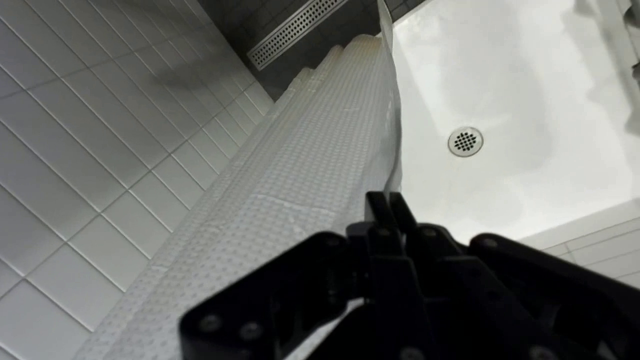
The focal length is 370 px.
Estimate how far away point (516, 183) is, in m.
1.327
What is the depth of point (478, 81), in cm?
117.0
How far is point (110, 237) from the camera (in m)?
0.622
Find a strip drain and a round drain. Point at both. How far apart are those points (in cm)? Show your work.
Strip drain: pixel (295, 32), depth: about 120.1 cm
Round drain: pixel (465, 141), depth: about 128.3 cm
Difference in the image plane: about 68.5 cm
Depth difference = 128.3 - 120.1 = 8.2 cm
Total distance = sqrt(difference in the image plane^2 + depth difference^2) = sqrt(68.5^2 + 8.2^2) = 69.0 cm
